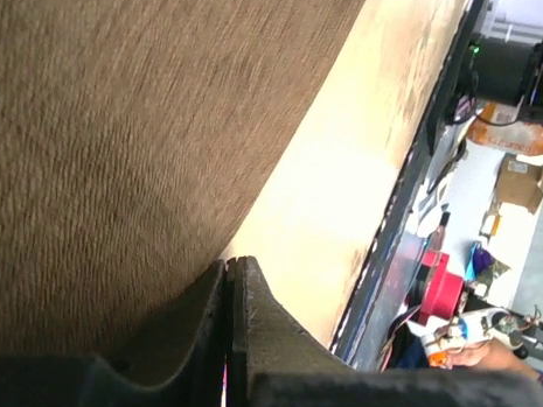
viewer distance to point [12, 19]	61 millimeters
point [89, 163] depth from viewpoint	81 millimeters
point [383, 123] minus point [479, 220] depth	-2427 millimeters
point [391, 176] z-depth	406 millimeters
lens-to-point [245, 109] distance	125 millimeters
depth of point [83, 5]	70 millimeters
